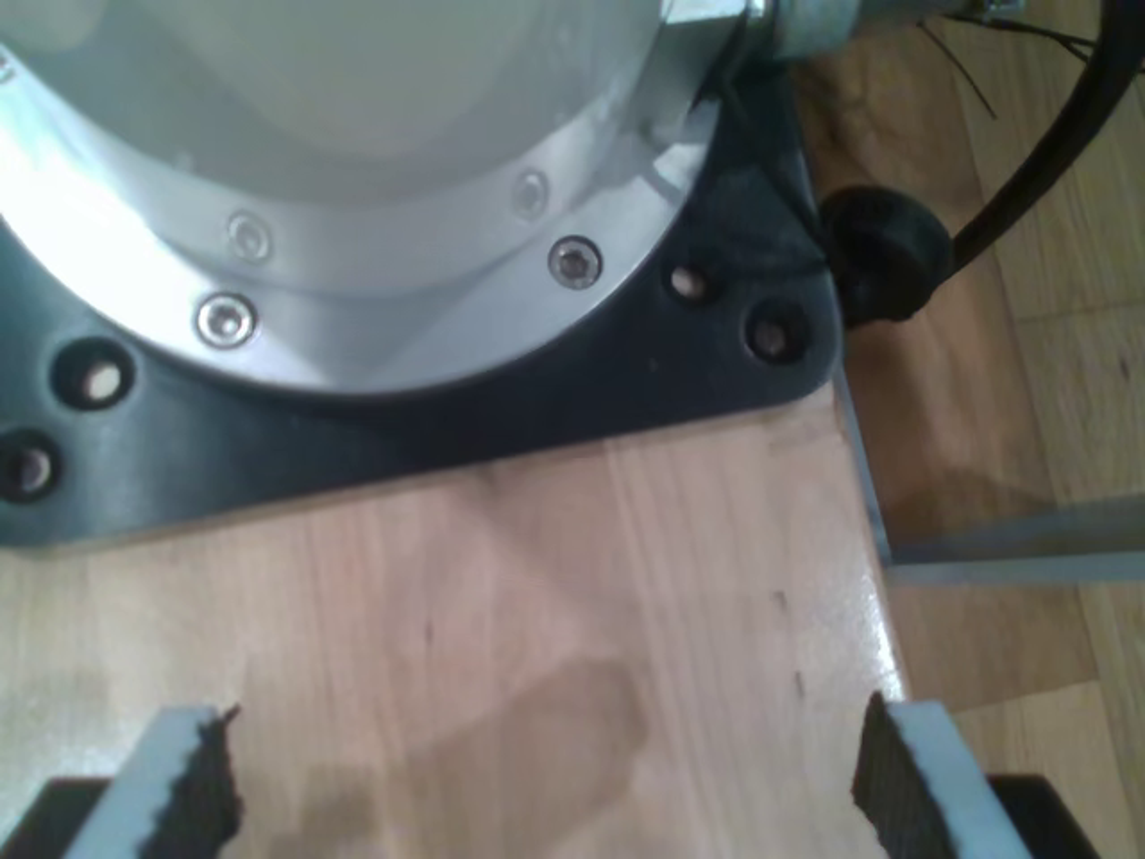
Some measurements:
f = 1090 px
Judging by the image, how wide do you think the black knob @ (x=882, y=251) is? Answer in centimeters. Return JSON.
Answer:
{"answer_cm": 2.0}
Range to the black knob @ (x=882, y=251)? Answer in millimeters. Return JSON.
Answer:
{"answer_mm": 189}
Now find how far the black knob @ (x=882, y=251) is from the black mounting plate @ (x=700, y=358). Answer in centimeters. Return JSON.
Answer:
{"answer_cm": 3.6}
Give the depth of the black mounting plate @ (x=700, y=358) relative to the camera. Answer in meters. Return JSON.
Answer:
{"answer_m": 0.188}
